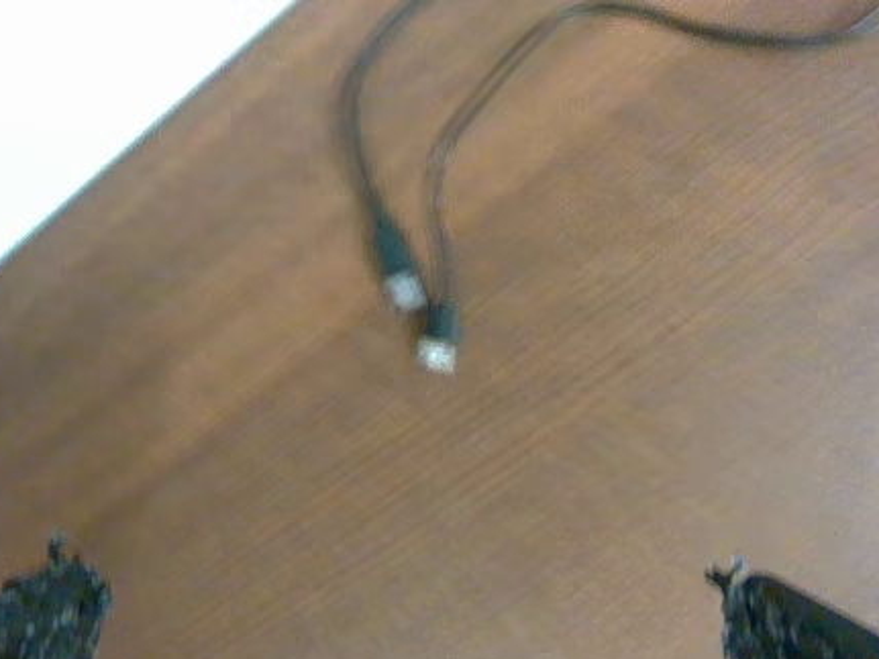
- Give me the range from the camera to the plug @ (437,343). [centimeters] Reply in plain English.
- 29.4 cm from the camera.
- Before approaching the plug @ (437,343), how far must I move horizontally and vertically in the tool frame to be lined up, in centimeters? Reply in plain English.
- Move 0.5 cm right and 4.7 cm down.
